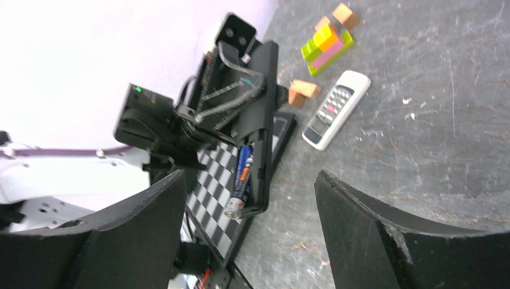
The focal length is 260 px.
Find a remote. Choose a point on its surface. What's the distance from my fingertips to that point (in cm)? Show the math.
Where the fingertips would meet: at (250, 174), depth: about 15.0 cm
Remote: at (346, 93), depth: about 40.4 cm
Forward = object depth - fingertip depth = 40.4 - 15.0 = 25.4 cm
Right of the fingertips: about 14.6 cm
Down from the fingertips: about -9.7 cm
Straight-line distance = sqrt(forward^2 + right^2 + down^2) = sqrt(25.4^2 + 14.6^2 + (-9.7)^2) = 30.9 cm
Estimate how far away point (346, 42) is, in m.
0.458
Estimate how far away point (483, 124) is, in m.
0.263
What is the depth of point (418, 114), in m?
0.320
